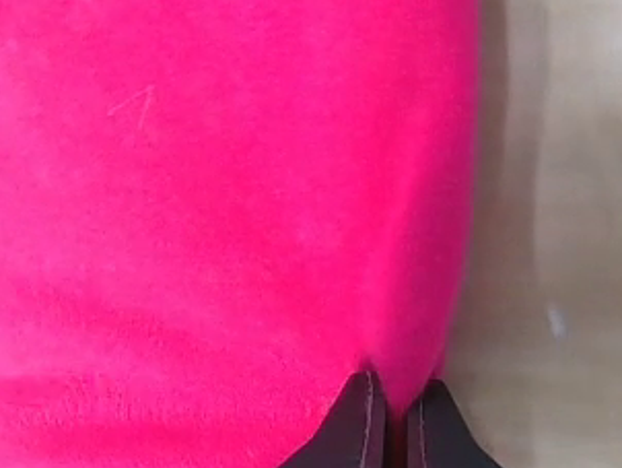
Which is further off, the surface at column 231, row 335 or the surface at column 614, row 400?
surface at column 231, row 335
Which is further off, the surface at column 13, row 7 or the surface at column 365, row 36?
surface at column 13, row 7
More than 10 in between the camera and the surface at column 266, row 244?
No
How far is the surface at column 42, row 58 from the surface at column 365, row 36? In inches, please.
2.7
Depth of the surface at column 42, row 58 from the viewer? In inches, please.
6.5
Guess how far the surface at column 244, row 52 is from the lens. In inches, please.
5.7
